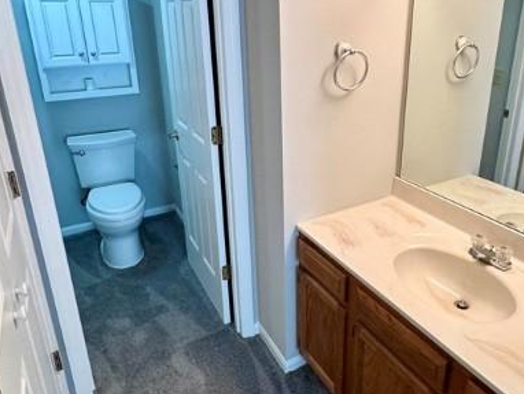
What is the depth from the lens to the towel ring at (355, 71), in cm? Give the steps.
Edge pixels: (347, 42), (347, 94)
Actual size parallel to the image plane ≈ 21.0 cm
Size in the image = 94 - 42 = 52 px
Focal length ≈ 420 px
Distance = focal length · actual size / size in the image = 420 · 21.0 / 52 = 169.6 cm
